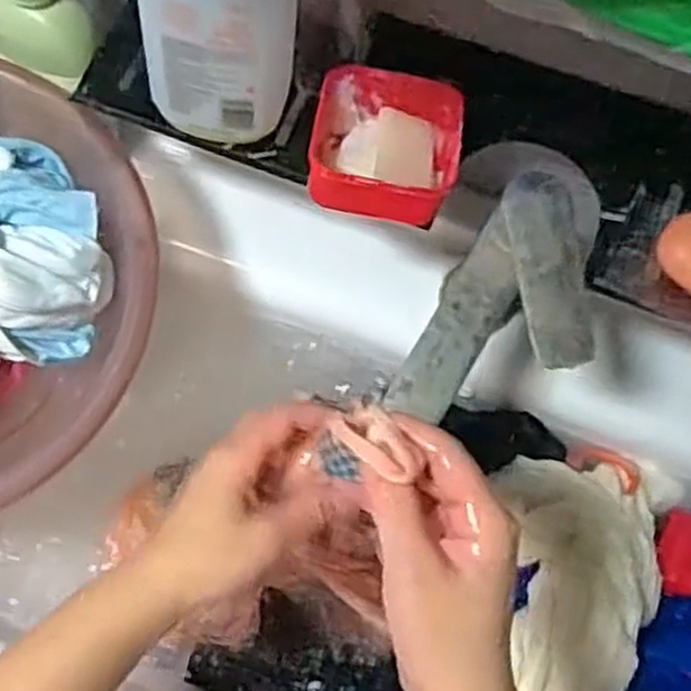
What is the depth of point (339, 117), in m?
0.53
